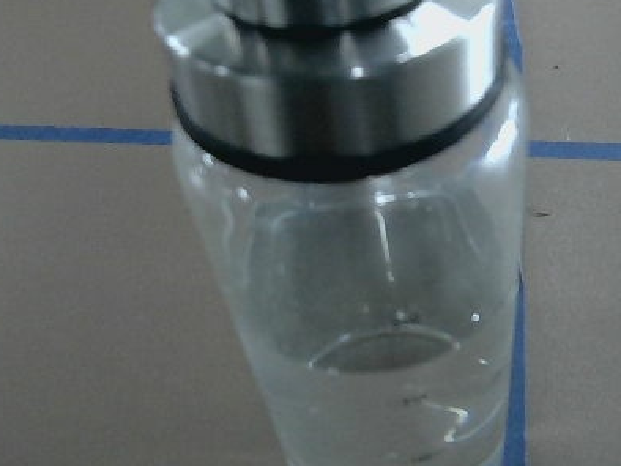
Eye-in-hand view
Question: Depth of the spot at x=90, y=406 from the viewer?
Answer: Roughly 255 mm from the viewpoint.

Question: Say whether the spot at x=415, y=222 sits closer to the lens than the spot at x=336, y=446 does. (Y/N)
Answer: Y

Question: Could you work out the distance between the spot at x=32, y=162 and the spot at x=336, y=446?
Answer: I get 244 mm.

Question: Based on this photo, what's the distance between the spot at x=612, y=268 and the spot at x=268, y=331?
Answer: Straight line: 177 mm.

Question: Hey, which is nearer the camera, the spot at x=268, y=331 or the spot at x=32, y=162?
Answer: The spot at x=268, y=331 is nearer the lens.

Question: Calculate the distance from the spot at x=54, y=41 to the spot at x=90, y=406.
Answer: Best guess: 235 mm.

